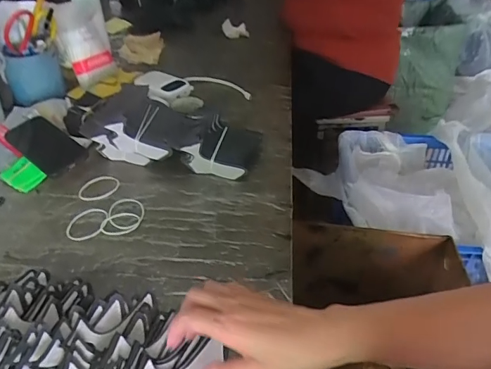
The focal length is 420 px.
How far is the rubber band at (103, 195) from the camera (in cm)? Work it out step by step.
Edge pixels: (77, 195), (120, 182)
True size: about 6.9 cm
Apparent size = sqrt((120 - 77)^2 + (195 - 182)^2) = 45 px
Distance = focal length * true size / apparent size = 420 * 6.9 / 45 = 64.4 cm
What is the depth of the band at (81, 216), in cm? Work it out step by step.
Edge pixels: (65, 233), (108, 216)
True size: about 6.6 cm
Apparent size = sqrt((108 - 65)^2 + (233 - 216)^2) = 46 px
Distance = focal length * true size / apparent size = 420 * 6.6 / 46 = 60.3 cm
